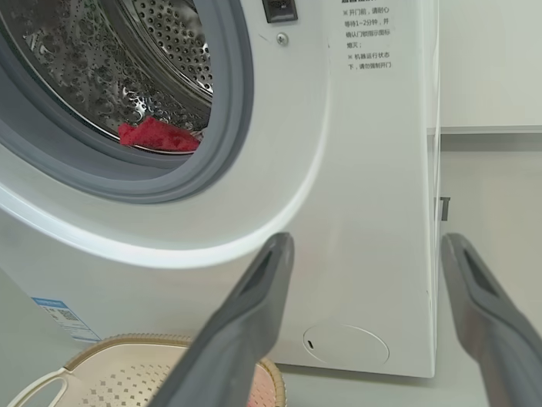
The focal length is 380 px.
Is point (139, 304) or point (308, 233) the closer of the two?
point (308, 233)

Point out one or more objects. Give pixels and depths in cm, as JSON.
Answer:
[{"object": "clothes", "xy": [155, 134], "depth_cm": 48.8}]

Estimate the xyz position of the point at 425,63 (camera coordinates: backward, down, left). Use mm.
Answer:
(-249, -96, -104)

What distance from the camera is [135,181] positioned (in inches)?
16.64

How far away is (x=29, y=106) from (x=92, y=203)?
0.123 meters

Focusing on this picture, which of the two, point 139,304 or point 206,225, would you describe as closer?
point 206,225

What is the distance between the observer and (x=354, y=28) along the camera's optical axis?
245 mm

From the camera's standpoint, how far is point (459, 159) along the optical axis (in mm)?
910

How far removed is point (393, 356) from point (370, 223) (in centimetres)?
21.7

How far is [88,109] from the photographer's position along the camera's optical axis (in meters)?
0.585

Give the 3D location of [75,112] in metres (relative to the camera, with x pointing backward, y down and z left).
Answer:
(-0.515, -0.106, 0.230)

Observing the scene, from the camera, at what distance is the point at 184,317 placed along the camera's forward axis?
1.705ft

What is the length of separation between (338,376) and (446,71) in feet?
2.256

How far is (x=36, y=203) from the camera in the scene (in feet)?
1.635

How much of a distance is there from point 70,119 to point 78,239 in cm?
13.9

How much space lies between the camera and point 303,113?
1.017 feet

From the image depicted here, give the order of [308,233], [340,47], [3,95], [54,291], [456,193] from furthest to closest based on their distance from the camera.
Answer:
[456,193], [54,291], [3,95], [308,233], [340,47]

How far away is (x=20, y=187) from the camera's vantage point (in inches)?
19.33
